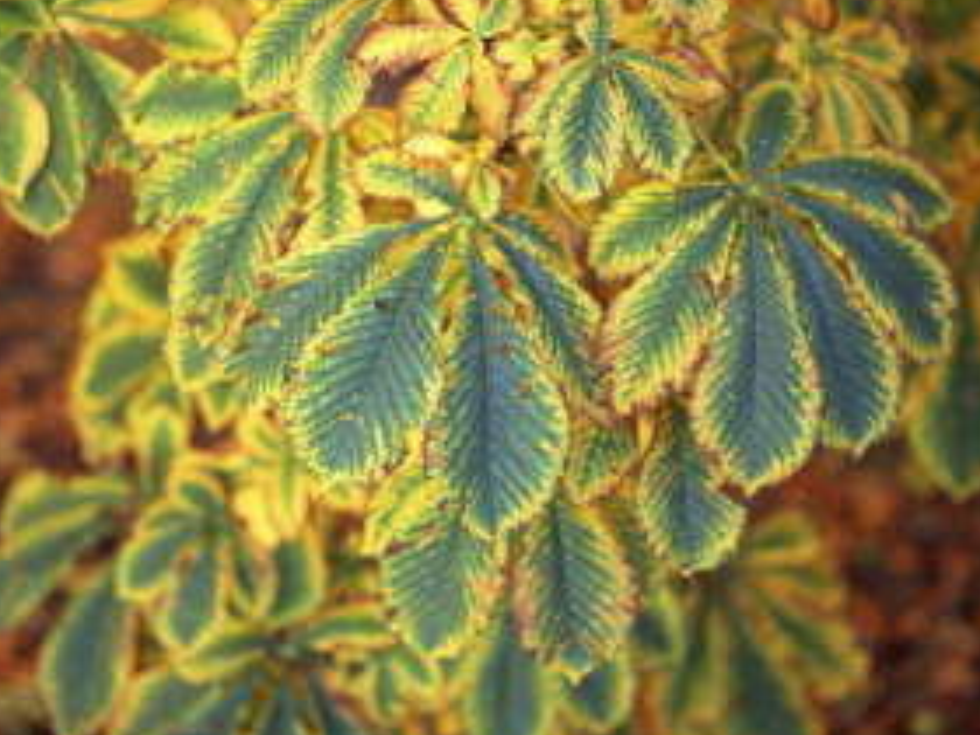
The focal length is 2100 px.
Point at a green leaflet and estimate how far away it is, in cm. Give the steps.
Pixel: (498, 411)
Opposite edges: (470, 239), (509, 526)
Size in pixels = √((509 − 470)² + (526 − 239)²) = 290 px
Physical size ≈ 15.5 cm
Distance from the camera = focal length × physical size / size in pixels = 2100 × 15.5 / 290 = 112.2 cm
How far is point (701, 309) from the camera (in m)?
1.17
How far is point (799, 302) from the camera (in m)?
1.18
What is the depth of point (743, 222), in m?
1.20
